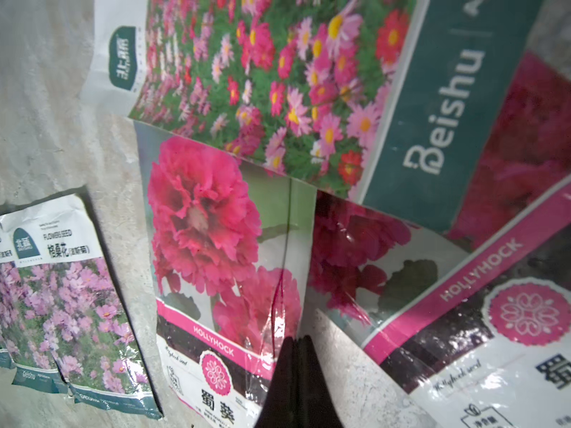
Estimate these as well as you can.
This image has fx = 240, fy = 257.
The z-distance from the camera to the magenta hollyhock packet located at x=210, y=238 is five inches.
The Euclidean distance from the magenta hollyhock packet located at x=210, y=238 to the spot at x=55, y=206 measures six inches.
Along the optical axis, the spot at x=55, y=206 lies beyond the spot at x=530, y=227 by four inches.
